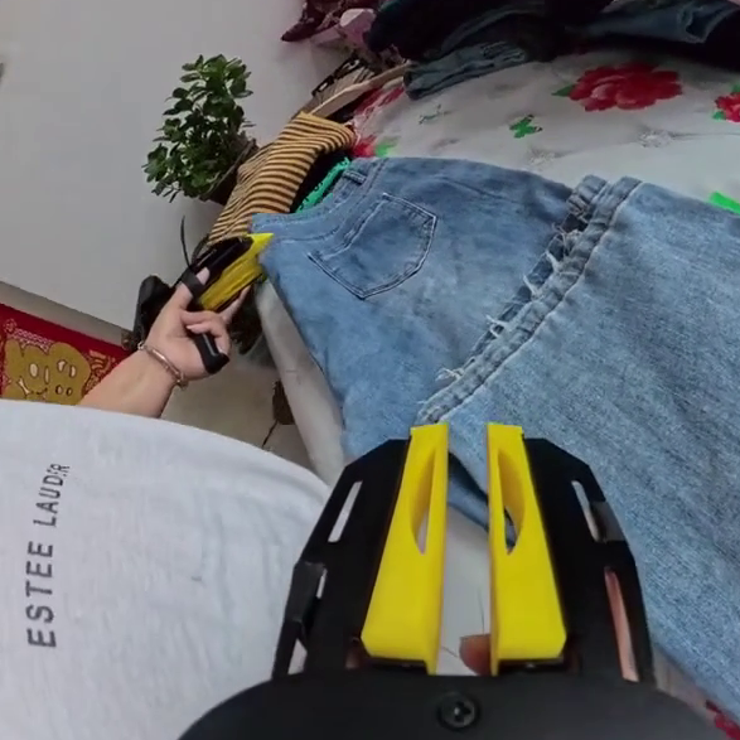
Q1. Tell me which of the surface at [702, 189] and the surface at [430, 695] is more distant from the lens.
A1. surface at [702, 189]

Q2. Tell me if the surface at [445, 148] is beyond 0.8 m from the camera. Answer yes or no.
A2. No

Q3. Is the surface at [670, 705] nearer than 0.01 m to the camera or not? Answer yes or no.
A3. No

